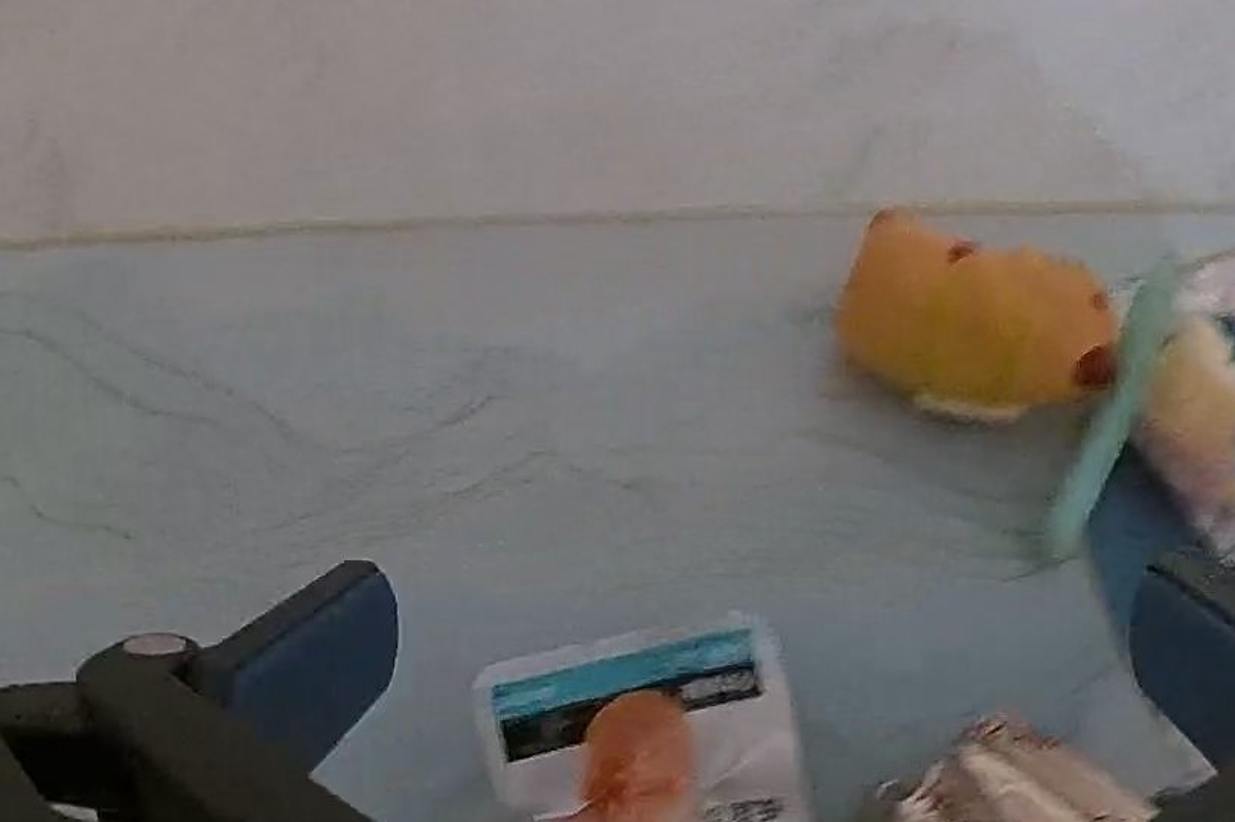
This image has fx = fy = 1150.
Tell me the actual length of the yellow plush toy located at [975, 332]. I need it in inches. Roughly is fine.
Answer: 3 in
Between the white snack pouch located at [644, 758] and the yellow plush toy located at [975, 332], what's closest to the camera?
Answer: the white snack pouch
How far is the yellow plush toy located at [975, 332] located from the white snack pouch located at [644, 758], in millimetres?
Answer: 134 mm
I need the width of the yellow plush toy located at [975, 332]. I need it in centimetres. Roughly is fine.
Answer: 5 cm
